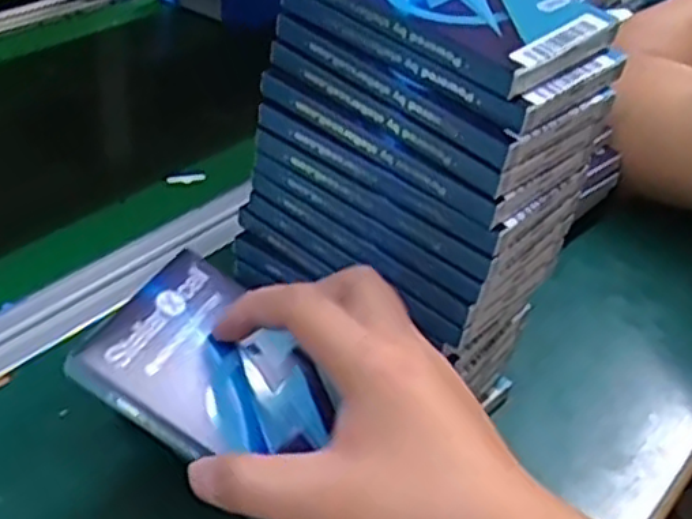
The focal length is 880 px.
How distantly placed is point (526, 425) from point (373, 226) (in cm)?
15.7

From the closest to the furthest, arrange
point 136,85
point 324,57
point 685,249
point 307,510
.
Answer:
point 307,510
point 324,57
point 685,249
point 136,85

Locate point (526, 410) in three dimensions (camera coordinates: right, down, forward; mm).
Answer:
(99, 83, 478)

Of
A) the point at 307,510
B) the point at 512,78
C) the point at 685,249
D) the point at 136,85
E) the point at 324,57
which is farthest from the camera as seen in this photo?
the point at 136,85

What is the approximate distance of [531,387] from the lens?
494mm

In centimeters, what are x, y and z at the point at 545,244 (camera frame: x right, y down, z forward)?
(9.2, -0.7, 40.3)

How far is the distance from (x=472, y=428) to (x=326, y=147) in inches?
5.93

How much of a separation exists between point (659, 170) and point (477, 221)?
307mm

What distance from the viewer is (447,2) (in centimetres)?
36.3

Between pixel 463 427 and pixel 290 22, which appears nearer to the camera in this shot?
pixel 463 427

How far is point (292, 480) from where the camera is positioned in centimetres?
29.0

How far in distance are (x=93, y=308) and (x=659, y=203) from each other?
15.43 inches

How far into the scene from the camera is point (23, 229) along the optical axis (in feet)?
3.15

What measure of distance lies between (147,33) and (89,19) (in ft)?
0.20

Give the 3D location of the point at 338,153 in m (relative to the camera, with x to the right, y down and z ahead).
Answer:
(-0.003, -0.047, 0.389)

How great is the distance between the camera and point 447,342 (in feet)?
1.26

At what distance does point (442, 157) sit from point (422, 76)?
0.03 meters

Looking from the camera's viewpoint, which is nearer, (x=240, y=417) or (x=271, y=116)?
(x=240, y=417)

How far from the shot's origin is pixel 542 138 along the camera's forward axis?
34.9 cm

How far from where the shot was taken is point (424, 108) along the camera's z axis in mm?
356

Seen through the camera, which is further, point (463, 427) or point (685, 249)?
point (685, 249)

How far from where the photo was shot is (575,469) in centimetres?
45.0

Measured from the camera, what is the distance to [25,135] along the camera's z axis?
2.974 ft
